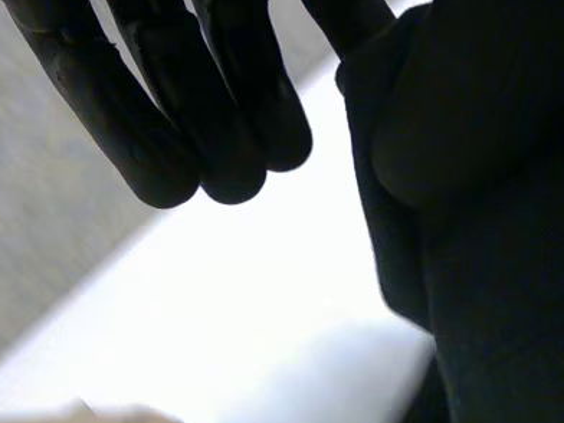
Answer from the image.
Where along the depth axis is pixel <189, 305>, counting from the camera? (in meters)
The depth is 0.460 m.
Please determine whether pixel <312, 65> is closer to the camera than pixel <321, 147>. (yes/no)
no
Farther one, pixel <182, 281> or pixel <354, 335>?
Pixel <182, 281>, it's more distant.
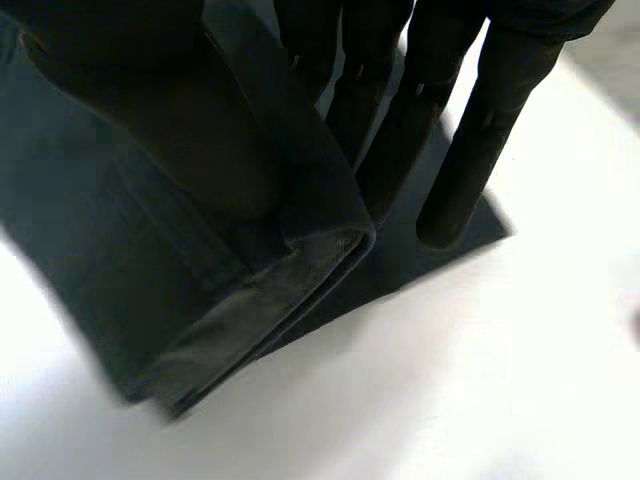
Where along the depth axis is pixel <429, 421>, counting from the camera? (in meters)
The depth is 0.337 m.
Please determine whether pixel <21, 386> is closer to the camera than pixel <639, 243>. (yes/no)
yes
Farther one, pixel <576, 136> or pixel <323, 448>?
Pixel <576, 136>, it's more distant.
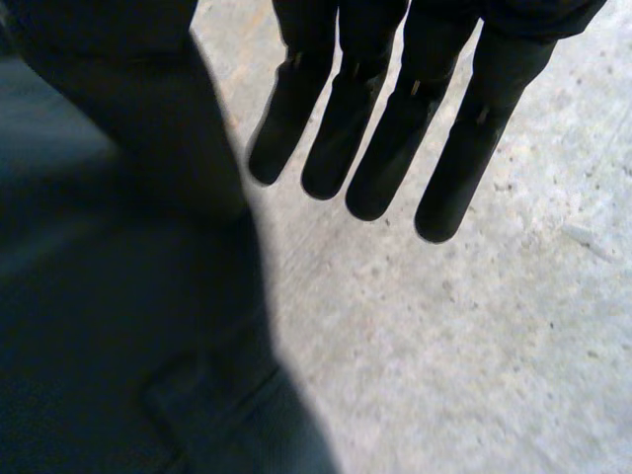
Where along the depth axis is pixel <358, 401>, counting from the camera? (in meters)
The depth is 0.562 m.
